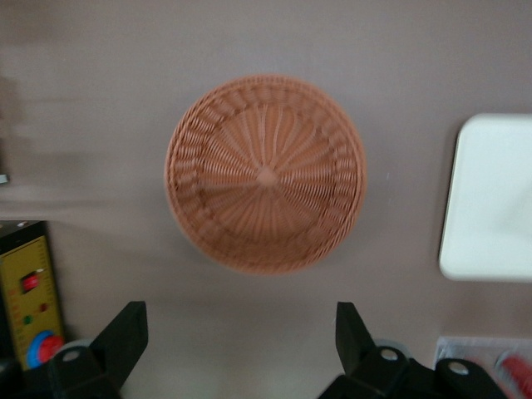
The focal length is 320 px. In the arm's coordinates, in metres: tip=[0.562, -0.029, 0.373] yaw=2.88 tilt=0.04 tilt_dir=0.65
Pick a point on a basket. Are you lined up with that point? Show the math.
Basket: at (264, 168)
Going straight down, the gripper lands at: (265, 191)
Gap right in the image ≈ 0.000 m
Gap up in the image ≈ 0.036 m
Image right, in the arm's axes = (cos(yaw), sin(yaw)) = (cos(2.88), sin(2.88)) = (-0.966, 0.259)
Image up, in the arm's axes = (-sin(yaw), cos(yaw)) = (-0.259, -0.966)
Move = gap right × image right + gap up × image up = 0.000 × (-0.966, 0.259) + 0.036 × (-0.259, -0.966) = (-0.009, -0.035) m
Target = tip + move = (0.562, -0.029) + (-0.009, -0.035) = (0.553, -0.064) m
Length of the move = √((-0.009)² + (-0.035)²) = 0.036 m
Lined up (within 0.02 m)? 0.036 ≥ 0.02, so no
